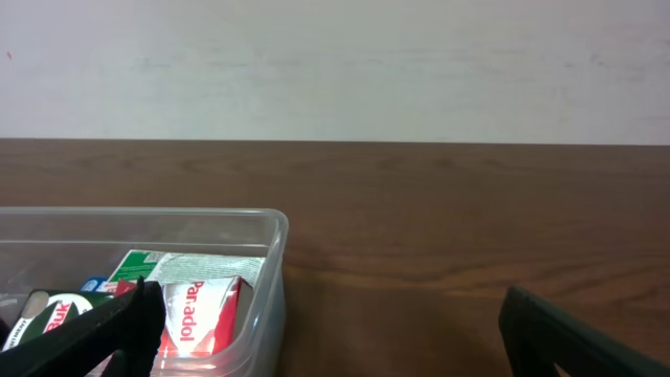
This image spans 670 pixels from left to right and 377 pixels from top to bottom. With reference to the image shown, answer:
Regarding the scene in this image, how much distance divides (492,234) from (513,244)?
0.024 m

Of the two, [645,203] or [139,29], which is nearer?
[645,203]

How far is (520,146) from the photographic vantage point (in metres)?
0.571

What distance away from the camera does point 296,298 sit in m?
0.311

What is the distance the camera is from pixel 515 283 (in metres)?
0.315

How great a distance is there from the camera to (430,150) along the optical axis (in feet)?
1.887

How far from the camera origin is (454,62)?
52.4cm

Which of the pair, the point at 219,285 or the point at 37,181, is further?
the point at 37,181

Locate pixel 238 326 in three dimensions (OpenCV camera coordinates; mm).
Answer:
(-55, 82, 200)

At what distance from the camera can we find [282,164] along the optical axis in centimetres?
55.1

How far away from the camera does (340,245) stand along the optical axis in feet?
1.223

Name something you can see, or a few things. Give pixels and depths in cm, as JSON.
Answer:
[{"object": "red packet", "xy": [194, 308], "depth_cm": 20.1}]

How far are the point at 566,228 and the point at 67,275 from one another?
20.63 inches

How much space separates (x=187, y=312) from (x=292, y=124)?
1.462ft

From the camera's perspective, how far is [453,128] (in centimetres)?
57.9

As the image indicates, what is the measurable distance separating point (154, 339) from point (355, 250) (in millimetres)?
285

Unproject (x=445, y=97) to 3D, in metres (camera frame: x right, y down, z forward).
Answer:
(0.185, -0.146, 0.554)

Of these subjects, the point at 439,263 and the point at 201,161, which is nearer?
the point at 439,263
